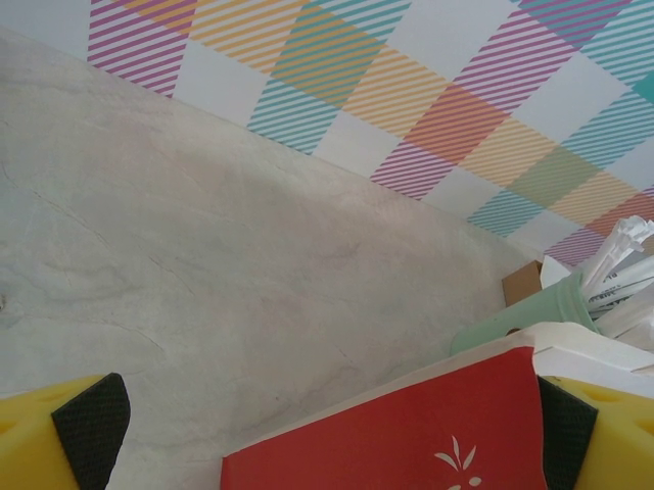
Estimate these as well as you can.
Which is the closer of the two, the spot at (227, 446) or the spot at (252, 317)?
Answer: spot at (227, 446)
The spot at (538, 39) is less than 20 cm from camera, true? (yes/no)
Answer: no
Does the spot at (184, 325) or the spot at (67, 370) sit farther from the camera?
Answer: spot at (184, 325)
